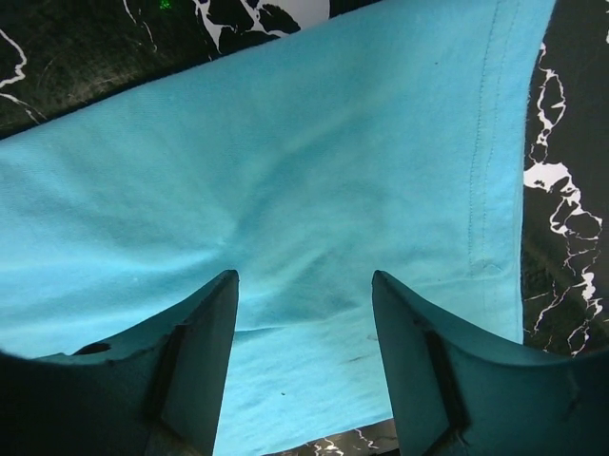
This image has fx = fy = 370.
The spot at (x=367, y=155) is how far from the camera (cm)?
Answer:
around 15 cm
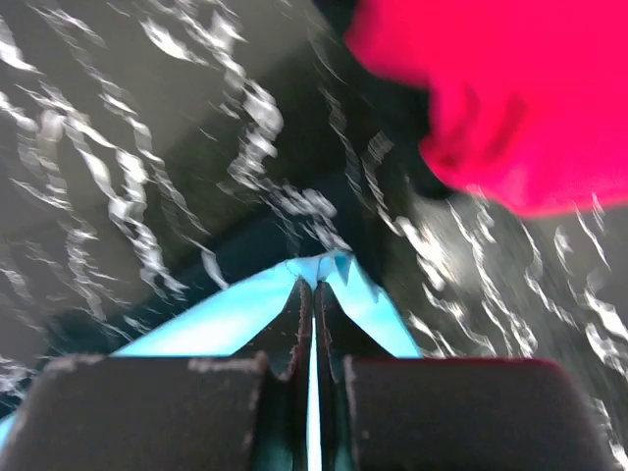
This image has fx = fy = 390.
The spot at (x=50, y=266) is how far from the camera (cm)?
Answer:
around 31 cm
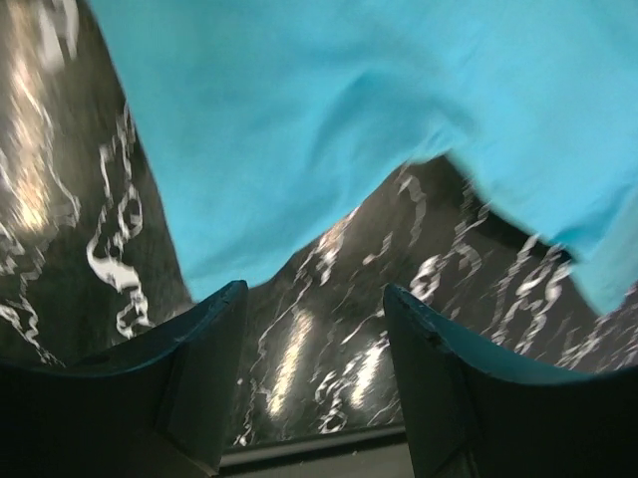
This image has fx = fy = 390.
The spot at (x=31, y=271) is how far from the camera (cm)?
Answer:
around 19 cm
